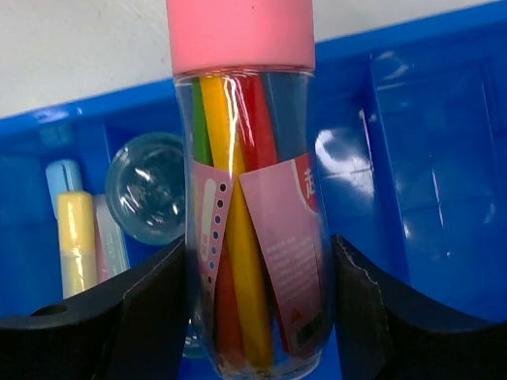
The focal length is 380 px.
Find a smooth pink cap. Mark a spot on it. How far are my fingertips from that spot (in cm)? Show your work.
Where the fingertips would meet: pixel (264, 244), depth: about 14.9 cm
Smooth pink cap: pixel (236, 14), depth: about 9.8 cm
Forward = object depth - fingertip depth = 9.8 - 14.9 = -5.1 cm
Right of the fingertips: about -0.5 cm
Down from the fingertips: about -6.5 cm
Straight-line distance = sqrt(forward^2 + right^2 + down^2) = sqrt((-5.1)^2 + (-0.5)^2 + (-6.5)^2) = 8.3 cm
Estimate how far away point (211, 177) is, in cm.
10.9
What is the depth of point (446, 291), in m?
0.265
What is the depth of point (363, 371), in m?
0.090
